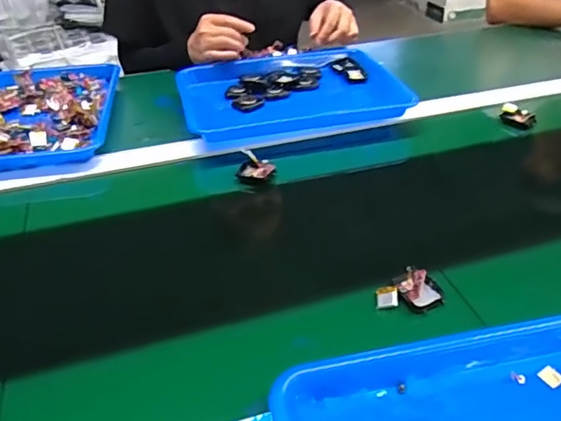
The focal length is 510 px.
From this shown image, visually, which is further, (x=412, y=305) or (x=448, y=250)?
(x=448, y=250)

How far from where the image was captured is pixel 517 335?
1.478 ft

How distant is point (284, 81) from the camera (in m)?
0.82

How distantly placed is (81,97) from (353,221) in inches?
44.33

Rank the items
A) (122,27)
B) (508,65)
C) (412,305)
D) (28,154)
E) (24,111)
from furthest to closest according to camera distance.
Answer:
(508,65), (122,27), (24,111), (28,154), (412,305)

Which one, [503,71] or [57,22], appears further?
[57,22]

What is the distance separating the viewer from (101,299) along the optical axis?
131.4 cm

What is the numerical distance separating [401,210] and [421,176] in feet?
0.44

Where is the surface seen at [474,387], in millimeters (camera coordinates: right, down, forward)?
(153, 140, 407)

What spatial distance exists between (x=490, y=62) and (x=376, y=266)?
81.0 centimetres

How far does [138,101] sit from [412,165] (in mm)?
1006

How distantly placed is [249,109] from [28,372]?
2.915 feet

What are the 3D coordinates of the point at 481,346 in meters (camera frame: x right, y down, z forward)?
(0.172, 0.116, 0.440)

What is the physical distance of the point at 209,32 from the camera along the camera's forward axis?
83.6 cm

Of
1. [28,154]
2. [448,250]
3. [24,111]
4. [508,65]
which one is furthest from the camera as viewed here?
[448,250]

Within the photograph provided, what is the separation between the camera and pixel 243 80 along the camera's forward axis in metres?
0.83

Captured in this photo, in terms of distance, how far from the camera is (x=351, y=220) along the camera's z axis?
173.3 cm

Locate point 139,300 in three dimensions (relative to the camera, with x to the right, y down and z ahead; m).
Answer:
(-0.374, 0.238, 1.362)

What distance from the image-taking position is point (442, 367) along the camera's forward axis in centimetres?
42.1

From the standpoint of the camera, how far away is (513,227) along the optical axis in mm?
1507

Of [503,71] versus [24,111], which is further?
[503,71]

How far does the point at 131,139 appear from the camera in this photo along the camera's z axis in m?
0.73

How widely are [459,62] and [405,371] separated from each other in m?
1.02
